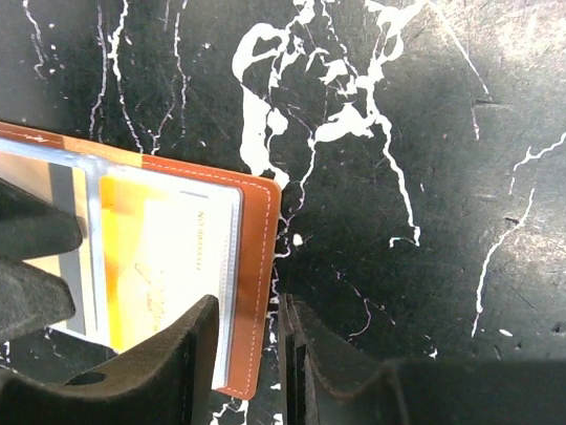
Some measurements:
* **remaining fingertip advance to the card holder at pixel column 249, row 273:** 0.018 m
